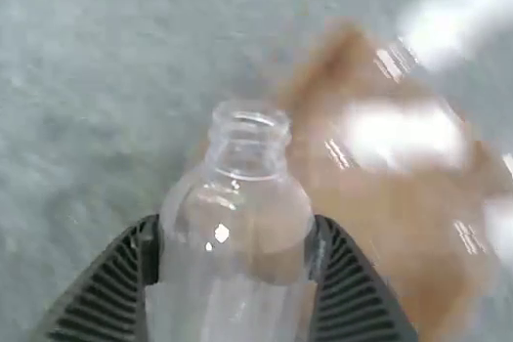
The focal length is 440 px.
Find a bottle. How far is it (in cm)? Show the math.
Location: (240, 249)
Edges: (162, 239), (304, 257)
Span in pixels = √((304 − 162)² + (257 − 239)²) = 143 px
Real span ≈ 4.2 cm
Depth = focal length × real span / span in pixels = 440 × 4.2 / 143 = 12.9 cm
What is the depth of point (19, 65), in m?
0.269
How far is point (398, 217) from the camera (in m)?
0.289
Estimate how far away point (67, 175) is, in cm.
25.8
